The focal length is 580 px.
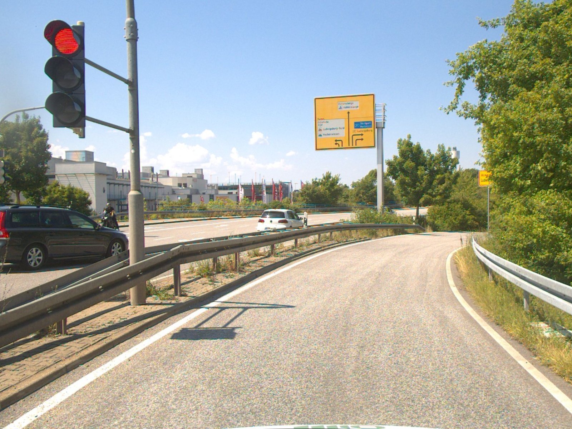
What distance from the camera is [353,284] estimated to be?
12.4 meters

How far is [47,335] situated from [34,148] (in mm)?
40205

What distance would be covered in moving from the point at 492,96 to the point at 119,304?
9.95 m

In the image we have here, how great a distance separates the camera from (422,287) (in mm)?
12203

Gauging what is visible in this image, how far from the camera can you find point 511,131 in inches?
444

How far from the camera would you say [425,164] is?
161 feet

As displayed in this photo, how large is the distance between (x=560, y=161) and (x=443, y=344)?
397 centimetres

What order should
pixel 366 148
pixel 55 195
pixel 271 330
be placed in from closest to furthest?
pixel 271 330, pixel 366 148, pixel 55 195

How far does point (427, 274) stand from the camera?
49.1 feet

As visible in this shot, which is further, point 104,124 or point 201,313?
point 201,313

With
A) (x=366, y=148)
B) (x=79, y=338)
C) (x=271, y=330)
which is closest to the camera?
(x=79, y=338)

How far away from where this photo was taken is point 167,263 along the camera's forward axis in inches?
354

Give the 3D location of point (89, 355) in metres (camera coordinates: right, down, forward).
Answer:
(-1.94, 1.33, 5.81)

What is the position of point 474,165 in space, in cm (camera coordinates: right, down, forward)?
(507, -126, 1534)

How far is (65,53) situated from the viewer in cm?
670

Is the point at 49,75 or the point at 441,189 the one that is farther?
the point at 441,189

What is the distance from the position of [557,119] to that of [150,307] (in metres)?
7.10

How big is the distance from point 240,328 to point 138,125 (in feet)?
10.8

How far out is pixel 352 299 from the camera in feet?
33.8

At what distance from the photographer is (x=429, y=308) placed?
9452 mm

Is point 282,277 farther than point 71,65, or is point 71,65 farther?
point 282,277

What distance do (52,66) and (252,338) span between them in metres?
3.80

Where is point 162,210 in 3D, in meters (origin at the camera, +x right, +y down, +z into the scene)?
(-13.91, -0.41, 65.76)
